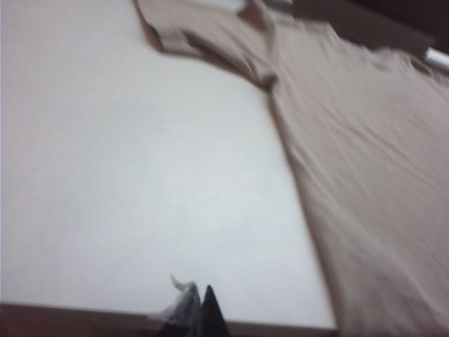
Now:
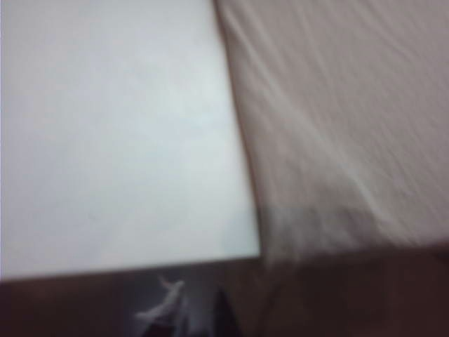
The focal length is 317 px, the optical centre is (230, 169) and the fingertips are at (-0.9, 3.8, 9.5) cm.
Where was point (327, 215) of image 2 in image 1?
[388, 300]
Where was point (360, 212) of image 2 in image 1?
[417, 302]
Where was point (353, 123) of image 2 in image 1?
[398, 231]
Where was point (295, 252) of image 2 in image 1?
[365, 330]
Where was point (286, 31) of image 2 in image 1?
[335, 163]
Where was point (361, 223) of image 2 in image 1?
[419, 311]
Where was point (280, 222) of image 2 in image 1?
[349, 300]
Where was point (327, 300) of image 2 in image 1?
out of view
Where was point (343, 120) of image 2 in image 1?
[389, 228]
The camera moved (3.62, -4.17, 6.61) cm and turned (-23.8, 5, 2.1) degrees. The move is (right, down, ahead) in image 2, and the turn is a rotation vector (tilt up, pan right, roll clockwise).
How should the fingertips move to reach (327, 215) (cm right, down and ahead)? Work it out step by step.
In image 1: (388, 300)
Lens distortion: small
Without the rotation = (388, 300) rotated by (23.8, -5, -2.1) degrees = (347, 155)
Shift in y = 155 - 215 = -60 px
Pixels from centre = 155 - 169 = -14 px
Depth = (focal length * move down - pixels from centre * move ahead) / shift = (317 * (-4.17) - (-14) * 6.61) / (-60) = (-1321.89 - (-92.54)) / (-60) = -1229.35 / (-60) = 20.5 cm
Right of the camera = (x - centre x) * depth / focal length = (327 - 230) * 20.5 / 317 = 6.3 cm
Down from the camera = (y - centre y) * depth / focal length = (215 - 169) * 20.5 / 317 = 3.0 cm
Offset = (right, down, depth) - fingertips = (6.3, 3.0, 20.5) - (-0.9, 3.8, 9.5) = (7.2, -0.8, 11.0) cm
Is that point where the fingertips would close? no
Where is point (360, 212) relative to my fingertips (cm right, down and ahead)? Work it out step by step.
In image 1: (417, 302)
Lens distortion: small
Without the rotation = (417, 302) rotated by (23.8, -5, -2.1) degrees = (371, 155)
Shift in y = 155 - 212 = -57 px
Pixels from centre = 155 - 169 = -14 px
Depth = (focal length * move down - pixels from centre * move ahead) / shift = (317 * (-4.17) - (-14) * 6.61) / (-57) = (-1321.89 - (-92.54)) / (-57) = -1229.35 / (-57) = 21.6 cm
Right of the camera = (x - centre x) * depth / focal length = (360 - 230) * 21.6 / 317 = 8.9 cm
Down from the camera = (y - centre y) * depth / focal length = (212 - 169) * 21.6 / 317 = 2.9 cm
Offset = (right, down, depth) - fingertips = (8.9, 2.9, 21.6) - (-0.9, 3.8, 9.5) = (9.8, -0.9, 12.1) cm
Is that point where the fingertips would close? no
